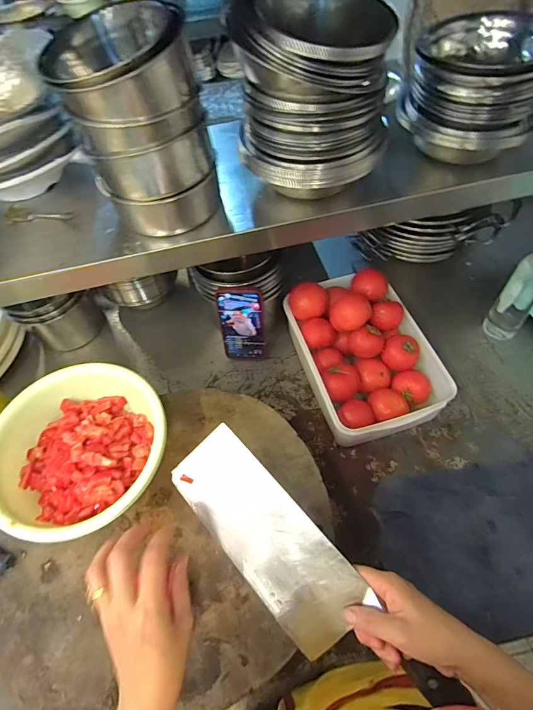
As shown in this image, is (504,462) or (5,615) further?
(504,462)

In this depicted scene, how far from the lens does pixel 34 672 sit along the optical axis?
1.422 feet

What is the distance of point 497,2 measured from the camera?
0.738 meters

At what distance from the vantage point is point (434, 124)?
20.39 inches

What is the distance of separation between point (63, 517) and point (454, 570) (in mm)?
518

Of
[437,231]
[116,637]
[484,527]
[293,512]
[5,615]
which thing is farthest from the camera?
[437,231]

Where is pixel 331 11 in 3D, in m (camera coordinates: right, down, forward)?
(0.070, -0.372, 0.423)

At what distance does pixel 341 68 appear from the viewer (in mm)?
407

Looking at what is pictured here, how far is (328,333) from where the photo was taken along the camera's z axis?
2.153ft

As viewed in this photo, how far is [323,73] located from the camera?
40.8 centimetres

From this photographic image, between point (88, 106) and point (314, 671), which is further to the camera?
point (314, 671)

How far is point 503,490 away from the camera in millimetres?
580

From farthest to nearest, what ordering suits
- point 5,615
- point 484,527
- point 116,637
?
point 484,527, point 5,615, point 116,637

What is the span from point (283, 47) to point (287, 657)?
2.130ft

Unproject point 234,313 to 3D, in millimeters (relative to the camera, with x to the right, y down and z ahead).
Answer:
(-55, -71, 663)

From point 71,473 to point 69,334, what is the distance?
1.155 ft

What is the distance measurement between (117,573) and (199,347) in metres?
0.486

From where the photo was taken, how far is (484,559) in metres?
0.538

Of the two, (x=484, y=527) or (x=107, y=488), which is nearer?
(x=107, y=488)

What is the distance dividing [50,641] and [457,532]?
0.539 m

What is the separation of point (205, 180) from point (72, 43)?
0.183 metres

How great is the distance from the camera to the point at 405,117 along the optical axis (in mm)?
534

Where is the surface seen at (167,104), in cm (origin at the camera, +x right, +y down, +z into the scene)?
(-10.5, -26.6, 41.4)
